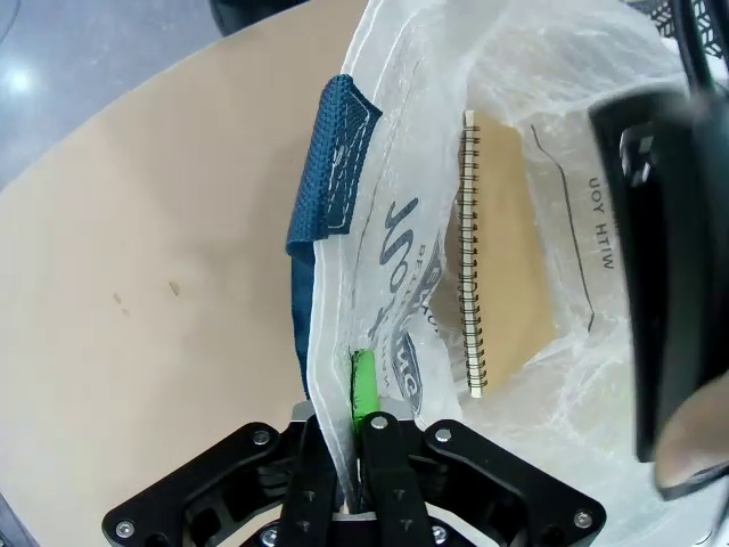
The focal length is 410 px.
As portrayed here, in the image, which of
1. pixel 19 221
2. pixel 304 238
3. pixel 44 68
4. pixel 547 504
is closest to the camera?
pixel 547 504

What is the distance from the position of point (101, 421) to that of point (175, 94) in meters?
0.320

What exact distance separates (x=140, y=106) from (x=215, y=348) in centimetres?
23.6

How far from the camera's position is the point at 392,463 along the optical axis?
9.0 centimetres

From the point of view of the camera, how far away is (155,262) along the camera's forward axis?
33.3cm

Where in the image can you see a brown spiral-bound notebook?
[506, 274]

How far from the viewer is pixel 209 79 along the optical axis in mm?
331

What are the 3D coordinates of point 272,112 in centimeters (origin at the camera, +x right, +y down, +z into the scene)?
(-8.1, -14.8, 34.0)

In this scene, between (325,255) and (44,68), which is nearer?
(325,255)

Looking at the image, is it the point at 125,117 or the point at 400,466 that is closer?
the point at 400,466

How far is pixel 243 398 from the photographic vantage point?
0.347 meters

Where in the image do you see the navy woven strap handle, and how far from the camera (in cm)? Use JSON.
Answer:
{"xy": [333, 172], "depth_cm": 10.3}

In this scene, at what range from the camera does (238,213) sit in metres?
0.340

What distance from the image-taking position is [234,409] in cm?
34.6

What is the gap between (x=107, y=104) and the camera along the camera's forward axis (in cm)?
112.7

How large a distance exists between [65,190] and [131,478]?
0.290 meters

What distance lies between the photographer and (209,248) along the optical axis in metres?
0.339

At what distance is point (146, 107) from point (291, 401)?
0.993ft

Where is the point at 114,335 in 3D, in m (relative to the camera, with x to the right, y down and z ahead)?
(-0.229, 0.052, 0.330)
